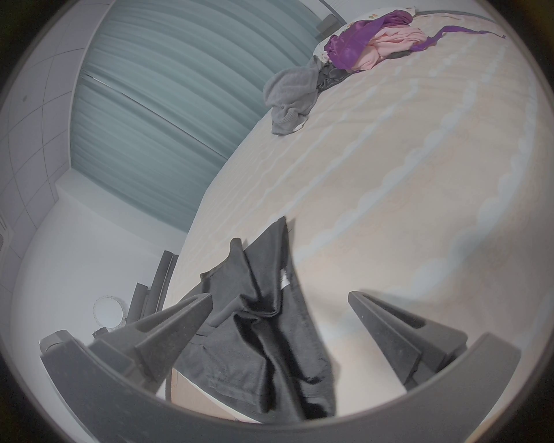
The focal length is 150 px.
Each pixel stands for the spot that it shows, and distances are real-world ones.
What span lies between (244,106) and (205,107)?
0.391 m

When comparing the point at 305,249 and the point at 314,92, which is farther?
the point at 314,92

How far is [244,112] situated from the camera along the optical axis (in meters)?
1.236

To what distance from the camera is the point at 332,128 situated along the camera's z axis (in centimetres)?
20.6

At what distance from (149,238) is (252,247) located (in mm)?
2604

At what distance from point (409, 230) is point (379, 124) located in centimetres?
13.7

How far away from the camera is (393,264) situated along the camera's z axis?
0.081m

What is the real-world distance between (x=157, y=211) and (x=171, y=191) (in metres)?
0.587

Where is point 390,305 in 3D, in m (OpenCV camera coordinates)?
(0.062, 0.045, 0.062)

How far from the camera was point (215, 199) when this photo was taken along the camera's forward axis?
0.687 m

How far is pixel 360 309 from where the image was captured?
0.073 metres

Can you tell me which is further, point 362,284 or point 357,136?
point 357,136

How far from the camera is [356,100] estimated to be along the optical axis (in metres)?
0.188

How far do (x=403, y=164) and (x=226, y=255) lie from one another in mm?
307

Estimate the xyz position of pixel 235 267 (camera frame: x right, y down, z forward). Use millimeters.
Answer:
(-64, 69, 218)

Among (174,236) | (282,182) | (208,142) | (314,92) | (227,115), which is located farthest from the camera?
(174,236)

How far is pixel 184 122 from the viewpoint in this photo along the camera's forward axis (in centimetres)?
121.4

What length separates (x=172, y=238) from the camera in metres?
2.202

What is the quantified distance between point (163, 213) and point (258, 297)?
8.728 ft

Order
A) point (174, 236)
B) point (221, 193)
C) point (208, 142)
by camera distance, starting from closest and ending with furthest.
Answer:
1. point (221, 193)
2. point (208, 142)
3. point (174, 236)

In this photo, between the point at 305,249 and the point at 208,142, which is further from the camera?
the point at 208,142

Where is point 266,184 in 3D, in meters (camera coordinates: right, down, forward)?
(-0.021, -0.076, 0.296)

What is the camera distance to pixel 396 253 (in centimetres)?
8.3
